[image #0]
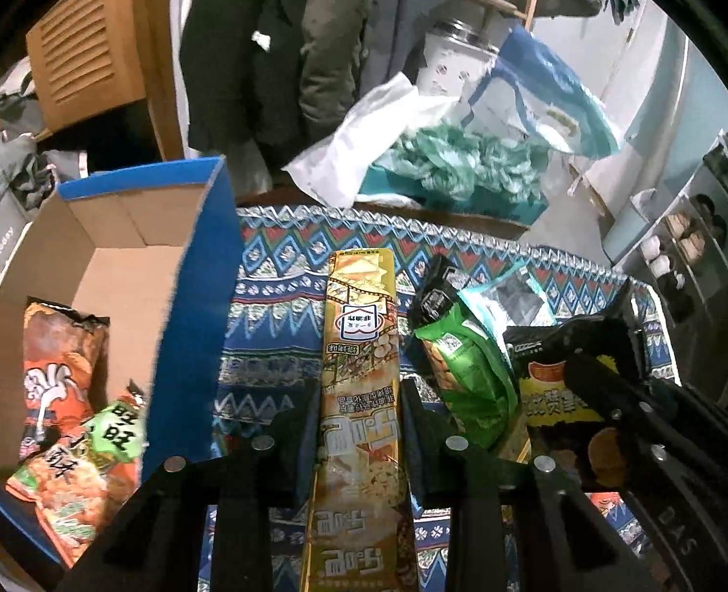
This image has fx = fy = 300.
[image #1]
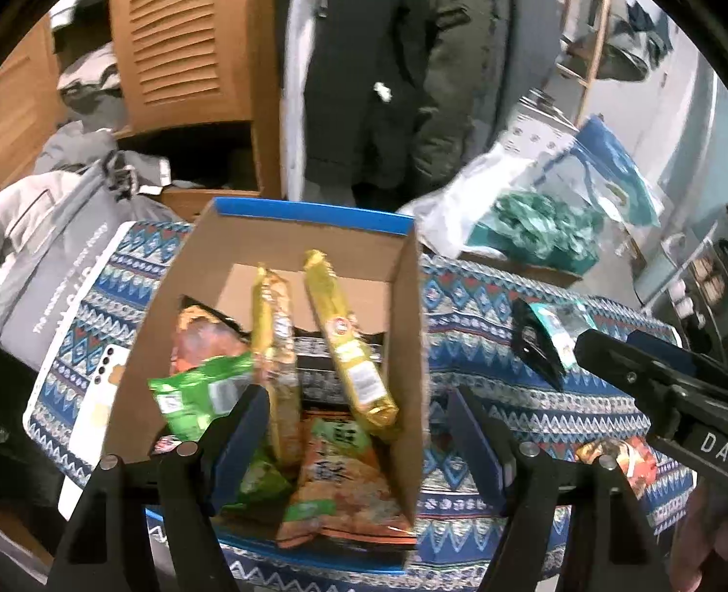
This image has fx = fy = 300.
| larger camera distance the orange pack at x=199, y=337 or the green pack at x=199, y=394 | The orange pack |
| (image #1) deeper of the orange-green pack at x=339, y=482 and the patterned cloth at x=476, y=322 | The patterned cloth |
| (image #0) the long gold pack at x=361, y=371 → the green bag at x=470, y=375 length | 4.3 in |
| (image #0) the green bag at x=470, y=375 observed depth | 7.6 in |
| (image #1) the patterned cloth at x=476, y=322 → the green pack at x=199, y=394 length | 11.9 in |
